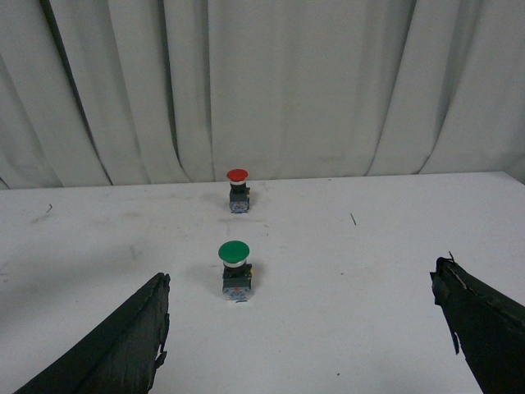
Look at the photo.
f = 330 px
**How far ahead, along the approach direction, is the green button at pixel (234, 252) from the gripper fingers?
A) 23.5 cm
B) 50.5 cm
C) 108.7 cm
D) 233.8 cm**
A

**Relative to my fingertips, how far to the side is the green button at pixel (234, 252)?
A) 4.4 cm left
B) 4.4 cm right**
A

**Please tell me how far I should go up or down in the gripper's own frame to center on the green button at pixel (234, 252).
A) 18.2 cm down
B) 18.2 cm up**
A

